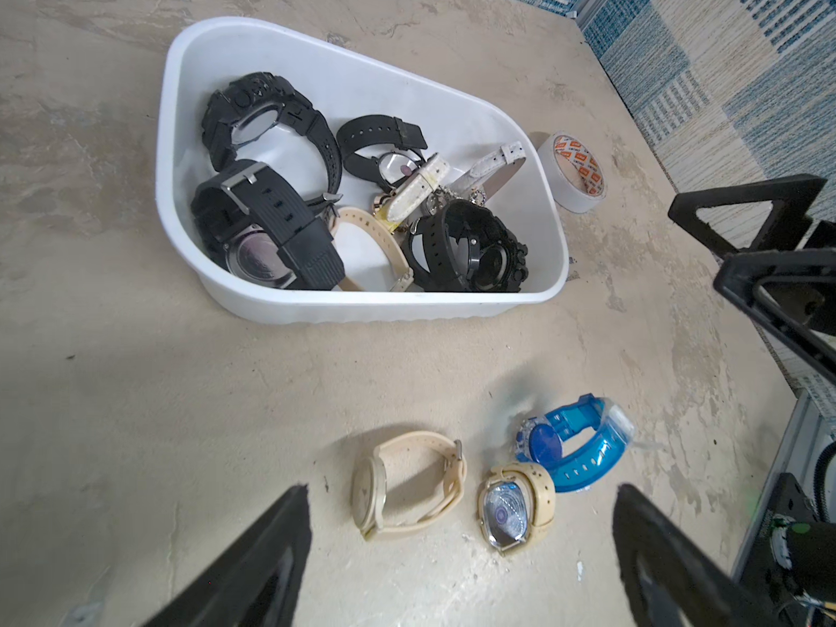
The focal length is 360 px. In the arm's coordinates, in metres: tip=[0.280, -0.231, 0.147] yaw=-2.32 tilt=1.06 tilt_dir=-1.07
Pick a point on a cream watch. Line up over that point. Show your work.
Cream watch: pixel (368, 476)
Where the gripper would land: (355, 505)
Error right in the picture ~ 0.004 m
Error up in the picture ~ 0.012 m
Picture right, in the arm's axes = (cos(yaw), sin(yaw)) = (cos(-2.32), sin(-2.32)) = (-0.681, -0.732)
Picture up, in the arm's axes = (-sin(yaw), cos(yaw)) = (0.732, -0.681)
Move = error right * picture right + error up * picture up = 0.004 * (-0.681, -0.732) + 0.012 * (0.732, -0.681) = (0.006, -0.011) m
Goal = tip + move = (0.280, -0.231) + (0.006, -0.011) = (0.286, -0.242) m
Distance to move = sqrt(0.006**2 + (-0.011)**2) = 0.013 m
Lined up before moving (within 0.02 m)? 0.013 < 0.02, so yes
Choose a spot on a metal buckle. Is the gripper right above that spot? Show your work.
Metal buckle: pixel (247, 174)
Where the gripper would land: (355, 505)
Error right in the picture ~ -0.080 m
Error up in the picture ~ 0.117 m
Picture right, in the arm's axes = (cos(yaw), sin(yaw)) = (cos(-2.32), sin(-2.32)) = (-0.681, -0.732)
Picture up, in the arm's axes = (-sin(yaw), cos(yaw)) = (0.732, -0.681)
Move = error right * picture right + error up * picture up = -0.080 * (-0.681, -0.732) + 0.117 * (0.732, -0.681) = (0.140, -0.021) m
Goal = tip + move = (0.280, -0.231) + (0.140, -0.021) = (0.420, -0.252) m
Distance to move = sqrt(0.140**2 + (-0.021)**2) = 0.142 m
Lined up (within 0.02 m)? 0.142 >= 0.02, so no
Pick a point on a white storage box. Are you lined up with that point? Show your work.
White storage box: pixel (221, 49)
Where the gripper would land: (355, 505)
Error right in the picture ~ -0.113 m
Error up in the picture ~ 0.199 m
Picture right, in the arm's axes = (cos(yaw), sin(yaw)) = (cos(-2.32), sin(-2.32)) = (-0.681, -0.732)
Picture up, in the arm's axes = (-sin(yaw), cos(yaw)) = (0.732, -0.681)
Move = error right * picture right + error up * picture up = -0.113 * (-0.681, -0.732) + 0.199 * (0.732, -0.681) = (0.223, -0.053) m
Goal = tip + move = (0.280, -0.231) + (0.223, -0.053) = (0.503, -0.284) m
Distance to move = sqrt(0.223**2 + (-0.053)**2) = 0.229 m
Lined up (within 0.02 m)? 0.229 >= 0.02, so no
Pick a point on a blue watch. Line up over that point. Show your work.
Blue watch: pixel (576, 469)
Where the gripper would land: (355, 505)
Error right in the picture ~ 0.113 m
Error up in the picture ~ 0.016 m
Picture right, in the arm's axes = (cos(yaw), sin(yaw)) = (cos(-2.32), sin(-2.32)) = (-0.681, -0.732)
Picture up, in the arm's axes = (-sin(yaw), cos(yaw)) = (0.732, -0.681)
Move = error right * picture right + error up * picture up = 0.113 * (-0.681, -0.732) + 0.016 * (0.732, -0.681) = (-0.065, -0.094) m
Goal = tip + move = (0.280, -0.231) + (-0.065, -0.094) = (0.215, -0.325) m
Distance to move = sqrt((-0.065)**2 + (-0.094)**2) = 0.114 m
Lined up before moving (within 0.02 m)? 0.114 >= 0.02, so no
